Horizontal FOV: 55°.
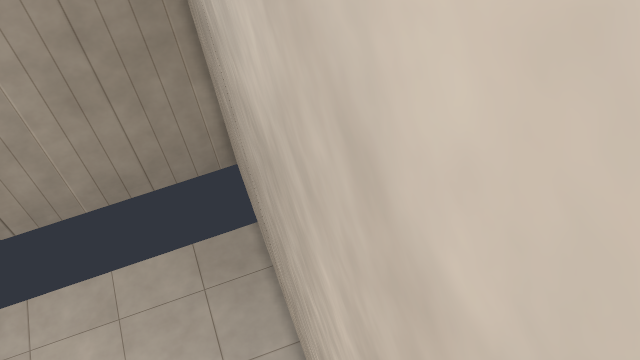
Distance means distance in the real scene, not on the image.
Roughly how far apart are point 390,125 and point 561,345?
0.087 m

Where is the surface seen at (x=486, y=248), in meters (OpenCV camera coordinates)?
(0.039, 0.016, 0.144)

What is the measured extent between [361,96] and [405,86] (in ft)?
0.160

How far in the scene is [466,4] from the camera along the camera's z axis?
114mm

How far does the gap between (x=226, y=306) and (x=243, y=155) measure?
777 millimetres

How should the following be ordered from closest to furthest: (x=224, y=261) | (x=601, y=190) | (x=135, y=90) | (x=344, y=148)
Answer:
(x=601, y=190)
(x=344, y=148)
(x=135, y=90)
(x=224, y=261)

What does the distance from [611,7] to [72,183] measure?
7.711ft

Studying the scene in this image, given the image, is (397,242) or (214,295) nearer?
(397,242)

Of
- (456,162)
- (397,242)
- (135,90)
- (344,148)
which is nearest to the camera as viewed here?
(456,162)

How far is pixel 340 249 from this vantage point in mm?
382

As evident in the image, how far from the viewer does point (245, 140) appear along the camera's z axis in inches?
44.70

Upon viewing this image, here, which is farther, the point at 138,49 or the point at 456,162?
the point at 138,49

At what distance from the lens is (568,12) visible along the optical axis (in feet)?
0.280

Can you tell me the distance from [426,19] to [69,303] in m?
2.240

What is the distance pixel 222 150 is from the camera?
2369mm

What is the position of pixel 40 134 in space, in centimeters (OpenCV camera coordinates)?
(-92.0, -15.0, 202.3)

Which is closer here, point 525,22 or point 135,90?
point 525,22

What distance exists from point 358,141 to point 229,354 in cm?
185.2

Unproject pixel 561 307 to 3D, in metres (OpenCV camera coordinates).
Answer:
(0.046, 0.024, 0.116)

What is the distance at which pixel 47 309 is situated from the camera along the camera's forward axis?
212.8 cm

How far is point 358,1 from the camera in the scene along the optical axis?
179mm

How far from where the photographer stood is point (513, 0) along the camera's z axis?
98 mm

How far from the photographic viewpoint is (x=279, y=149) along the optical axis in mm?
556
